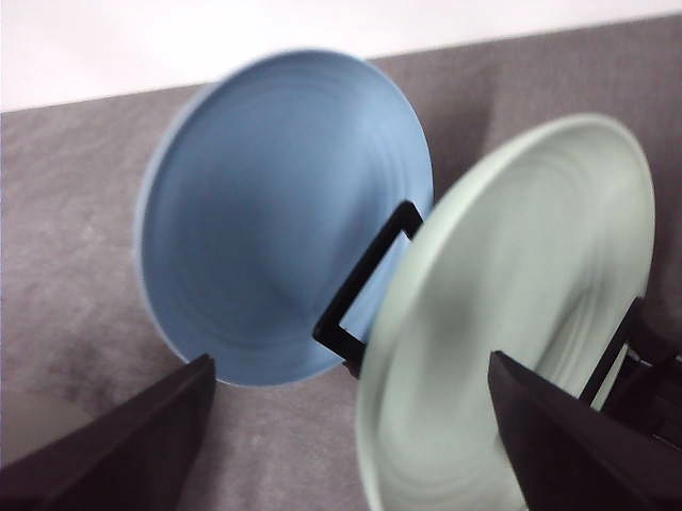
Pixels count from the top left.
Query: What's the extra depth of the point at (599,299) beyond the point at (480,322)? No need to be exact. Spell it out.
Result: fifty-five millimetres
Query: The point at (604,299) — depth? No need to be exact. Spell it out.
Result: two hundred sixty-three millimetres
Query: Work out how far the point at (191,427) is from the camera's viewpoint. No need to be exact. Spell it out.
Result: one hundred eight millimetres
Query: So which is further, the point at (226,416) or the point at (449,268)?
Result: the point at (226,416)
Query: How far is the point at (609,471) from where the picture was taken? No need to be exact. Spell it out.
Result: seventy-six millimetres
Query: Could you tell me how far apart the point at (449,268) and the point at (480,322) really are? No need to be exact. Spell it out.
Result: forty-six millimetres
